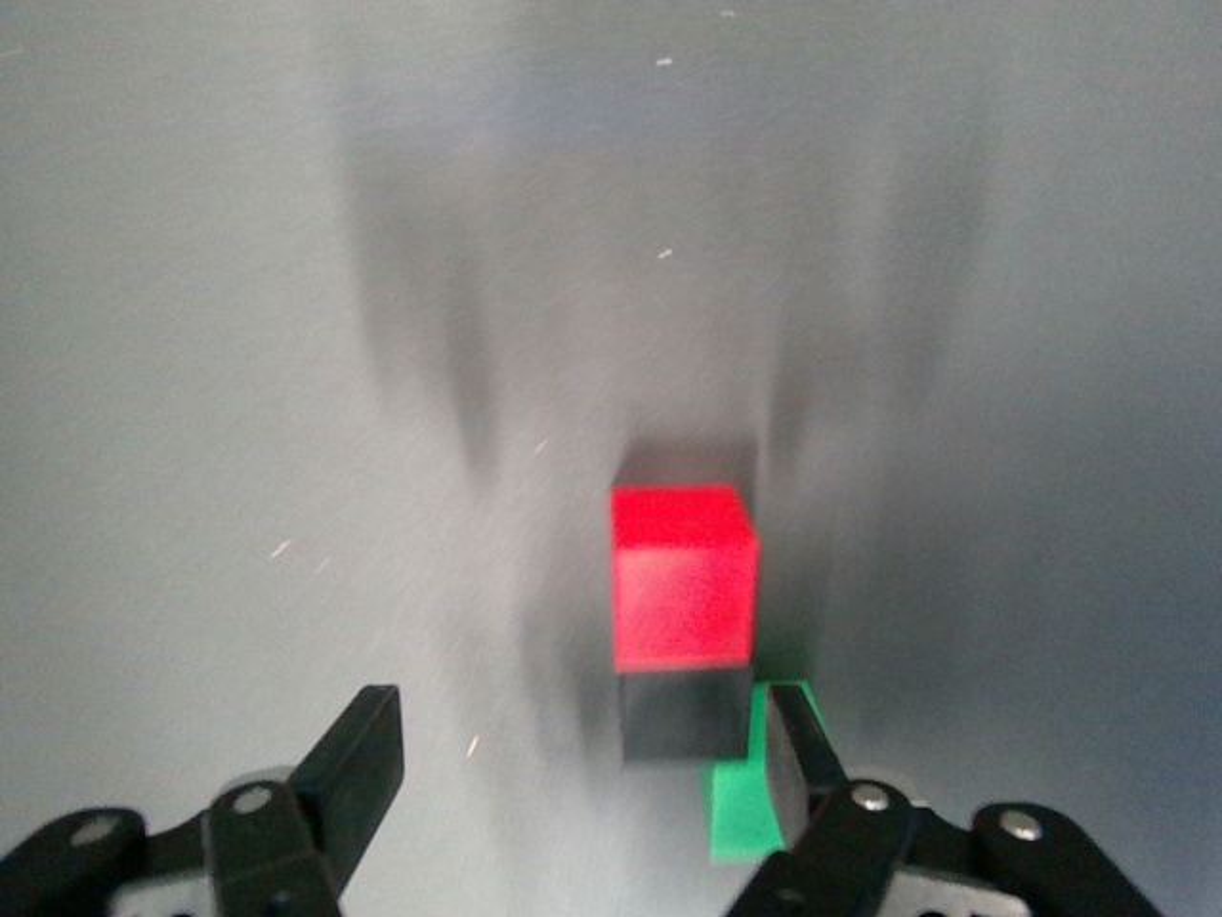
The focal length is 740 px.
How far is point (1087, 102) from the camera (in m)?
0.18
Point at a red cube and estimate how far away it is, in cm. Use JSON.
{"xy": [684, 545], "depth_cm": 17.4}
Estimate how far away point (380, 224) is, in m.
0.18
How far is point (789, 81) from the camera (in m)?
0.17
